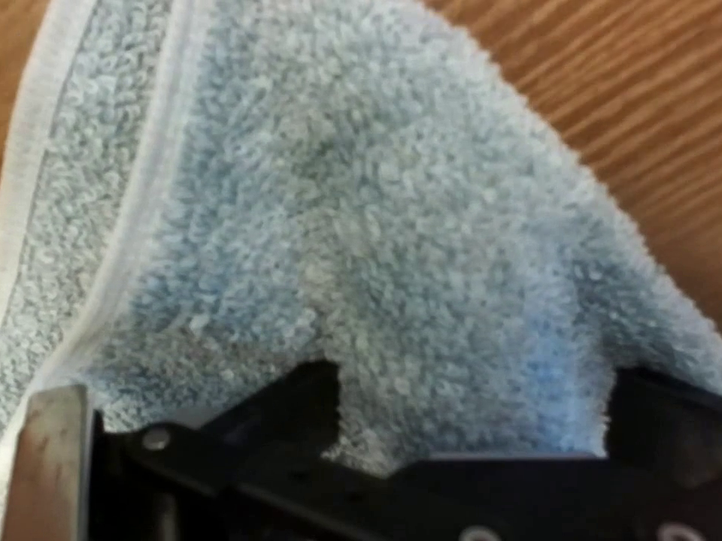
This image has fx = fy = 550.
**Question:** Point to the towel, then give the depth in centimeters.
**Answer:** (364,233), 12 cm

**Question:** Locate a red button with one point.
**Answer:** Not found

